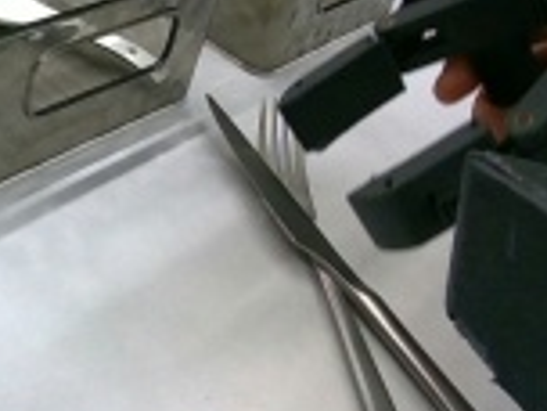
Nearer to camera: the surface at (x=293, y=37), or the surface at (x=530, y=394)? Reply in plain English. The surface at (x=530, y=394) is nearer the lens.
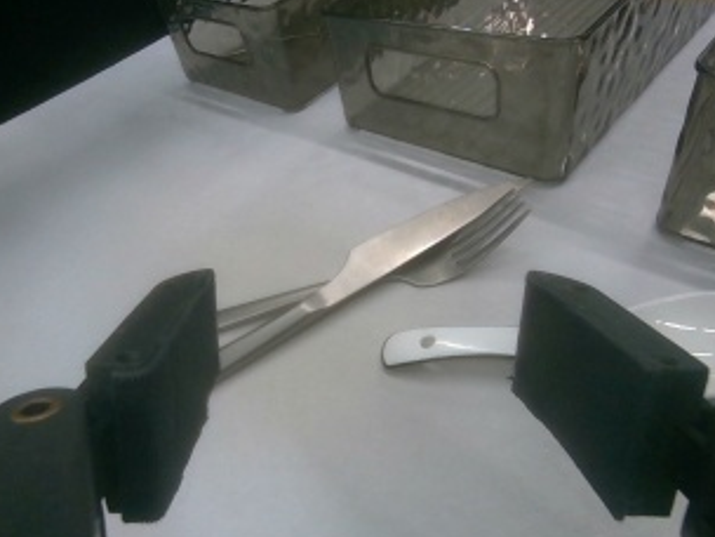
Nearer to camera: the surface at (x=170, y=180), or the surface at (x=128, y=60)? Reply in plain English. The surface at (x=170, y=180) is nearer the lens.
